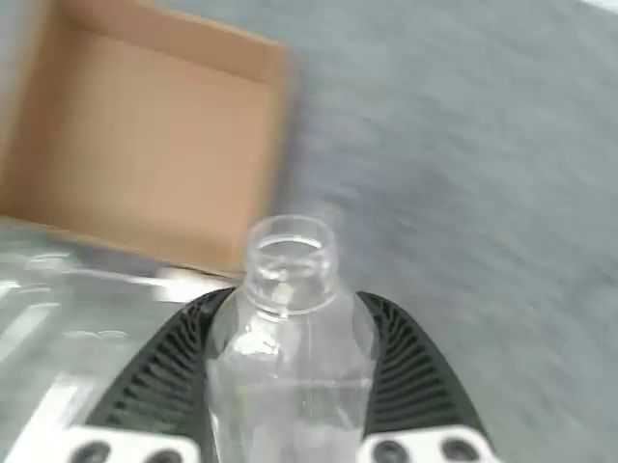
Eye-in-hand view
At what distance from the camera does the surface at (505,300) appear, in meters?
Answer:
0.378 m or so.
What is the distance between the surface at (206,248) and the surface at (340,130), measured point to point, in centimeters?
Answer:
Close to 14.9 cm.
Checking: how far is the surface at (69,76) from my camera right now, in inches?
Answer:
Somewhere near 13.6 in.
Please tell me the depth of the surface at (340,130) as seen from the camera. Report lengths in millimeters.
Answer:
Maybe 371 mm.
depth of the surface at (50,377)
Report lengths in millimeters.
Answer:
About 294 mm from the camera.
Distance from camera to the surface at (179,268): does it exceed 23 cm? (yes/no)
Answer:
yes
